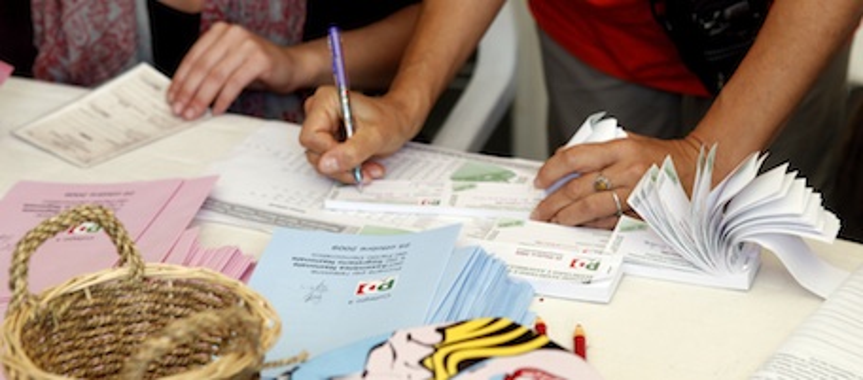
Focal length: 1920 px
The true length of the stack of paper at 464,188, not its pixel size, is 0.8 ft.
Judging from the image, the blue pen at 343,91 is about 0.5 ft long.
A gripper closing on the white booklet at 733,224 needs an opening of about 0.3 ft.
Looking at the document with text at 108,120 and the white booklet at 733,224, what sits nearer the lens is the white booklet.
